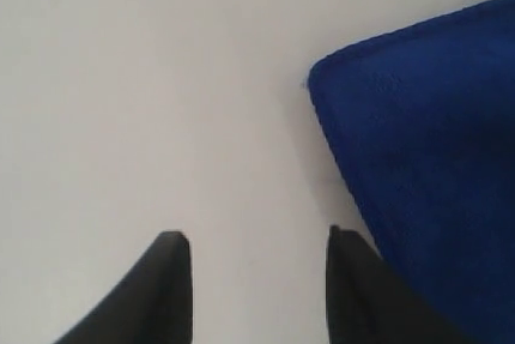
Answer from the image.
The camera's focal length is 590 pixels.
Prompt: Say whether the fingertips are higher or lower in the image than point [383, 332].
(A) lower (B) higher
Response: B

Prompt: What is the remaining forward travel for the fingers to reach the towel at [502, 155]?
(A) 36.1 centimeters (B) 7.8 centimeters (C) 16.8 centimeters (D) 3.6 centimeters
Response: B

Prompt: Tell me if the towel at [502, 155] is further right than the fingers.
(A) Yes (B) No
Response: A

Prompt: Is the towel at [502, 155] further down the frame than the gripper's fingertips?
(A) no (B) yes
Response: A

